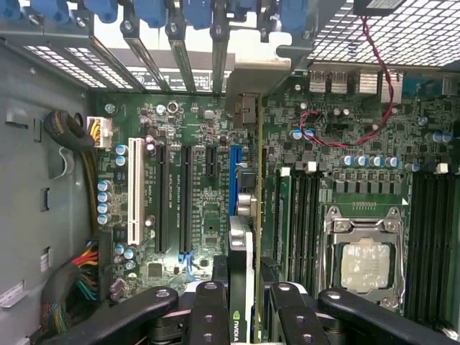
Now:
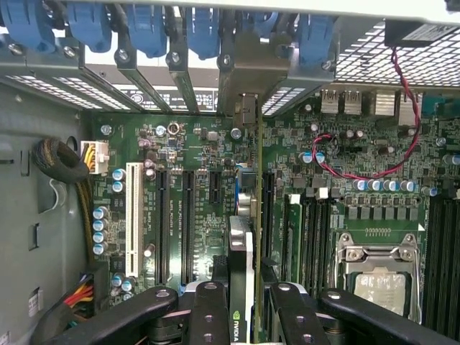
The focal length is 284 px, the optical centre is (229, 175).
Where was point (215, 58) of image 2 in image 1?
[208, 29]
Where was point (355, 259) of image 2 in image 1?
[342, 231]
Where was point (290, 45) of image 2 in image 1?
[273, 17]
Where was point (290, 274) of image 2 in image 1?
[280, 242]
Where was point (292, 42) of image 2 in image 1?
[274, 13]
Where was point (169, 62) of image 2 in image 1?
[168, 33]
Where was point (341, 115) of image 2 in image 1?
[328, 95]
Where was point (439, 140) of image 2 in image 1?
[421, 119]
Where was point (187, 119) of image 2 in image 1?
[185, 99]
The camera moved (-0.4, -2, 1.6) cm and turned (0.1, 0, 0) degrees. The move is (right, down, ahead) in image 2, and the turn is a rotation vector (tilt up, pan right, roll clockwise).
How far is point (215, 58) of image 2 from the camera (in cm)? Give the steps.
In image 1: (208, 29)
Lens distortion: small
Corrected for the turn = (208, 29) rotated by (-0.1, 0, 0) degrees = (208, 30)
Shift in y = 30 − 58 = -28 px
Pixels from centre = 30 − 175 = -145 px
Depth = (focal length × move down − pixels from centre × move ahead) ÷ shift = (284 × (-2) − (-145) × 1.6) ÷ (-28) = (-568 − (-232)) ÷ (-28) = -336 ÷ (-28) = 12.0 cm
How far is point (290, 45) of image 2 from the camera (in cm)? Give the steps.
In image 1: (273, 17)
Lens distortion: small
Corrected for the turn = (273, 17) rotated by (-0.1, 0, 0) degrees = (273, 18)
Shift in y = 18 − 45 = -27 px
Pixels from centre = 18 − 175 = -157 px
Depth = (focal length × move down − pixels from centre × move ahead) ÷ shift = (284 × (-2) − (-157) × 1.6) ÷ (-27) = (-568 − (-251.2)) ÷ (-27) = -316.8 ÷ (-27) = 11.7 cm
